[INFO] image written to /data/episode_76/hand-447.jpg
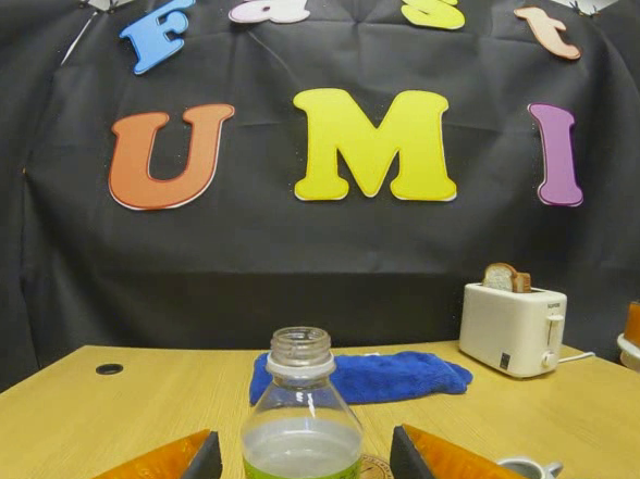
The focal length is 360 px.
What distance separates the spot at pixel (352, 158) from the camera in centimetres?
about 65.1 cm
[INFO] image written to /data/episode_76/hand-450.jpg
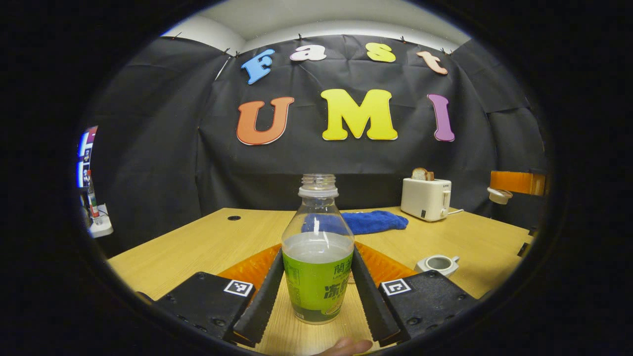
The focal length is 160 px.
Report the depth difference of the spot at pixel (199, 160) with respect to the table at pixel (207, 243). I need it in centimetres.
about 32.6 cm
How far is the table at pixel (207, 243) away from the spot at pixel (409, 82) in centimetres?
about 112.0 cm
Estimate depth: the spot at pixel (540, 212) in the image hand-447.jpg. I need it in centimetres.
about 66.2 cm
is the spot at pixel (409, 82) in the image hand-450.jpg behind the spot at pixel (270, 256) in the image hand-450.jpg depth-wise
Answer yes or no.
yes
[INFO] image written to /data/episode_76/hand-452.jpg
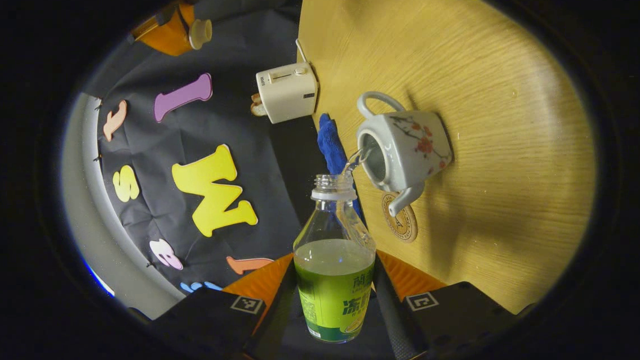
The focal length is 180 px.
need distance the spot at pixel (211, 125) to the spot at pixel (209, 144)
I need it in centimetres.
about 7.7 cm
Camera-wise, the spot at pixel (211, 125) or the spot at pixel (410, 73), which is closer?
the spot at pixel (410, 73)
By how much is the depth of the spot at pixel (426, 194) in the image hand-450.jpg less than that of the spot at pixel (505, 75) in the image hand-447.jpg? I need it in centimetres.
26.6 cm
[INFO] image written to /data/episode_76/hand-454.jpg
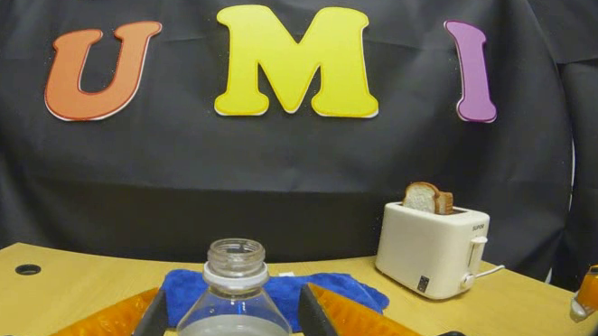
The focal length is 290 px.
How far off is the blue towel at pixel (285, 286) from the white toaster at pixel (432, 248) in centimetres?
about 23.9 cm
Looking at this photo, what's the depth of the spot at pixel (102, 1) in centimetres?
about 46.2 cm
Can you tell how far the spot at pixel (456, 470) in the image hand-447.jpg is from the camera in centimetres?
about 8.9 cm
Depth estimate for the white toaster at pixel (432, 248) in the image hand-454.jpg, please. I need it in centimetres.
about 40.5 cm
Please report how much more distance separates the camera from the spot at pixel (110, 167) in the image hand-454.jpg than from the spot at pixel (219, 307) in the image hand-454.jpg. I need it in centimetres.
about 34.4 cm
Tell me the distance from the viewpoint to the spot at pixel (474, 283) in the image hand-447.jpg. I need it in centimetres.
about 66.0 cm
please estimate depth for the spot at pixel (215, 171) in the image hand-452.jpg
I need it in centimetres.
about 53.4 cm
